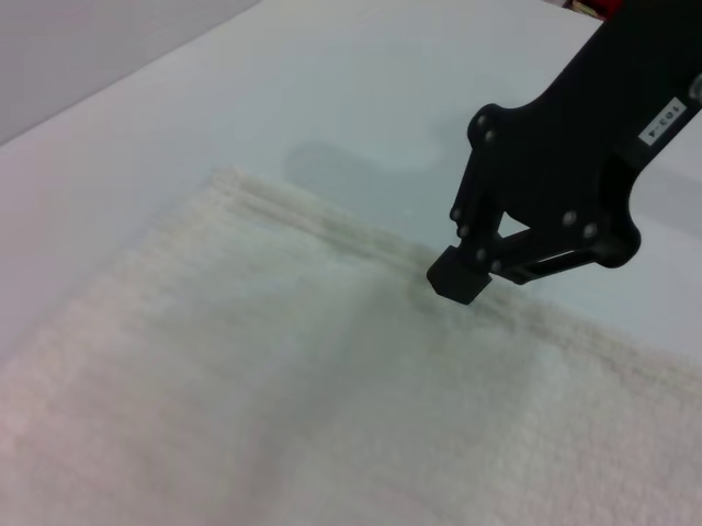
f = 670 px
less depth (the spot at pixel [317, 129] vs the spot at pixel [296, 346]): spot at pixel [296, 346]
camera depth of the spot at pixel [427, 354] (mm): 284
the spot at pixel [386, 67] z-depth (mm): 469
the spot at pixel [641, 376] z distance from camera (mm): 294
